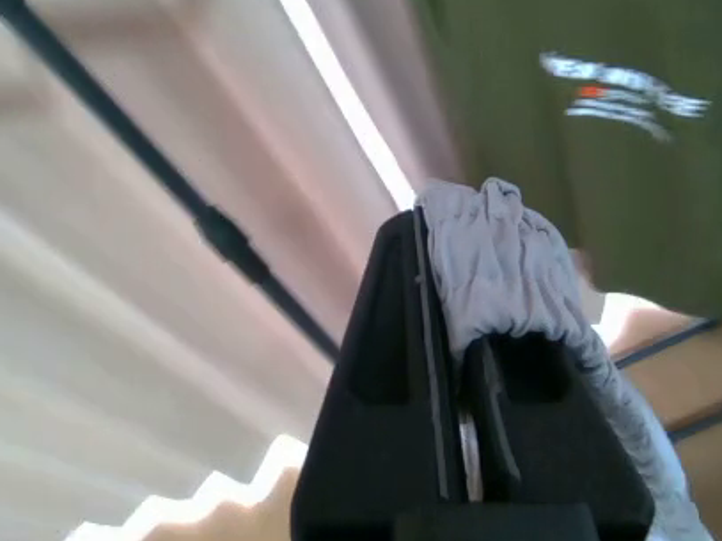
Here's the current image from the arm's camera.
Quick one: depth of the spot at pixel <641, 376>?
1.108 metres.

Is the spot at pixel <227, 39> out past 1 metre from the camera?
No.

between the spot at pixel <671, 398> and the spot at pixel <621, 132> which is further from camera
The spot at pixel <671, 398>.

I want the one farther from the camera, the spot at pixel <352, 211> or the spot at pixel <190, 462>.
The spot at pixel <190, 462>.

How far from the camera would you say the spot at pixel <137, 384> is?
0.921 metres.

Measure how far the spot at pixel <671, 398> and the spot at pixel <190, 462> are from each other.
0.941 metres.

